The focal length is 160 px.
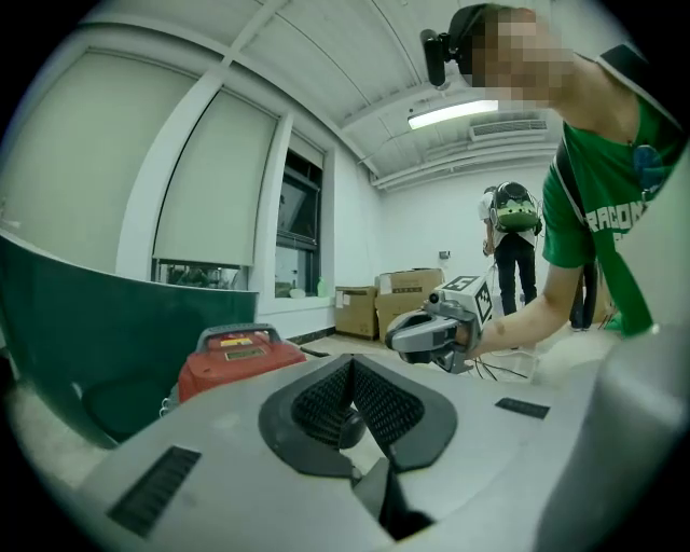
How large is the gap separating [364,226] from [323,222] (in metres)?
0.771

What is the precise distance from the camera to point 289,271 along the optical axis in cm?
181.5

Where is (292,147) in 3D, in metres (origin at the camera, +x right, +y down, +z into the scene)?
(-0.673, -1.573, 1.663)

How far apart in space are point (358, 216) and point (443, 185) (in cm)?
170.5

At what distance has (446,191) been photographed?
2434mm

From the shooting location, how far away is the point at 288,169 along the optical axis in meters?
1.694

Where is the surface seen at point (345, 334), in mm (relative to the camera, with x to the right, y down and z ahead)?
(-19, 646, 1679)

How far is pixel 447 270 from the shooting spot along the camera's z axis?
7.862 ft

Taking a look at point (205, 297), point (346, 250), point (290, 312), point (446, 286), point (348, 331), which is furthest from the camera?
point (346, 250)

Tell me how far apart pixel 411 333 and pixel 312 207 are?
2.154 meters

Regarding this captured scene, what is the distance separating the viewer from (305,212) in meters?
1.967

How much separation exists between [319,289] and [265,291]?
68.1 cm

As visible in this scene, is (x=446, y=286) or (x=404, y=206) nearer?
(x=446, y=286)

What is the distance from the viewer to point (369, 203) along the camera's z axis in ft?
8.913

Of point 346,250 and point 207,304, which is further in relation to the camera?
point 346,250

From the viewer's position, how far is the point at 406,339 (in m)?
0.194

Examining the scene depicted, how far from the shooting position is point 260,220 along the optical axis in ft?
4.326
